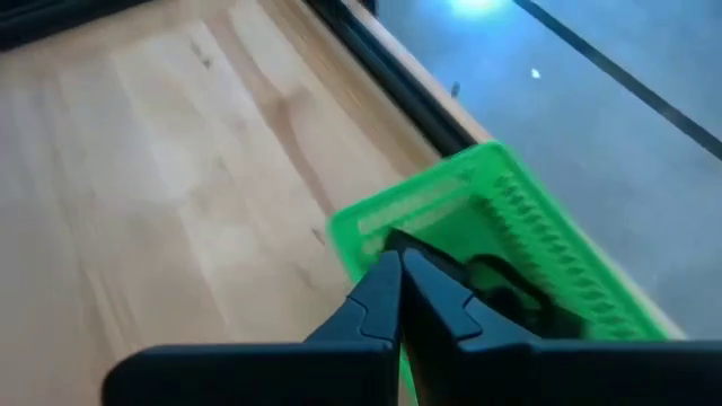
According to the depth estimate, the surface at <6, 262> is 24.3 centimetres from the camera.
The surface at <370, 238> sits 21.4 centimetres from the camera.
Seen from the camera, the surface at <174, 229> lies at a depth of 25.2 centimetres.
